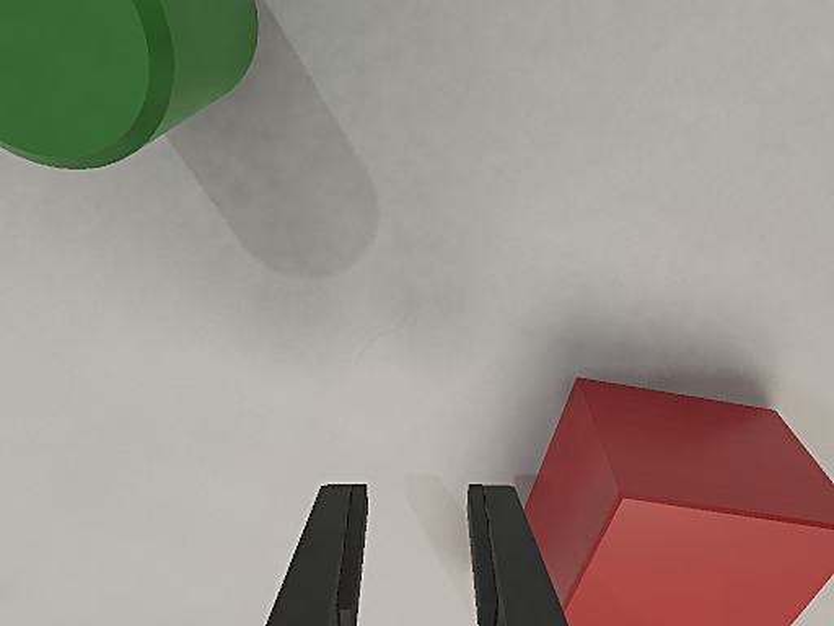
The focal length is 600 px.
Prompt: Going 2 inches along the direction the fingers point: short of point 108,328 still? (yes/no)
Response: No

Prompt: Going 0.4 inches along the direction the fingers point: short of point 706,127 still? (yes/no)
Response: Yes

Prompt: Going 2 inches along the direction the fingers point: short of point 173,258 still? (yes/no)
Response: No

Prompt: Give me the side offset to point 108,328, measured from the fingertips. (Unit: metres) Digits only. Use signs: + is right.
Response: -0.052

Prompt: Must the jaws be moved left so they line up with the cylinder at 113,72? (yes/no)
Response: Yes

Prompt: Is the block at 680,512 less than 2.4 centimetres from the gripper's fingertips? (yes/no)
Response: No

